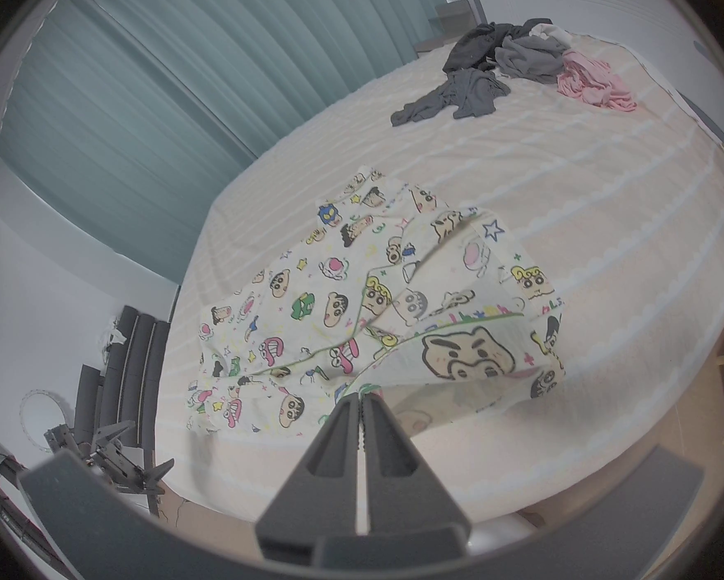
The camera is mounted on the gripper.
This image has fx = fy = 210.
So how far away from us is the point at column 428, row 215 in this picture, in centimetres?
I'd say 26.6 cm.
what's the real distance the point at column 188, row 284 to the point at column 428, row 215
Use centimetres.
It comes to 89.2 cm.
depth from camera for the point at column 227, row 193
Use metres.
I'd say 1.008 m.
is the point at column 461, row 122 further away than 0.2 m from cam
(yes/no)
yes
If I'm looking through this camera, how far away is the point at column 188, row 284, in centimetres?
It's about 69.8 cm away.
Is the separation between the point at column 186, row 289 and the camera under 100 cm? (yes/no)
yes
